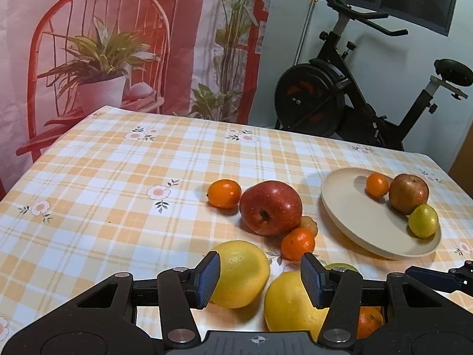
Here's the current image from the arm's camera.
Q1. width of the red apple at (269, 207), in cm? Just the number.
A1. 6.5

Q2. Guess how far the exercise bike is from the lens. (in cm) Just the number.
A2. 137.6

Q3. Quick check: how far is the yellow-green fruit at (245, 269) from the brown fruit at (408, 191), in cm? Just the number.
A3. 27.5

Q4. Say the depth of the brown fruit at (408, 191). (in cm) Just the number.
A4. 33.9

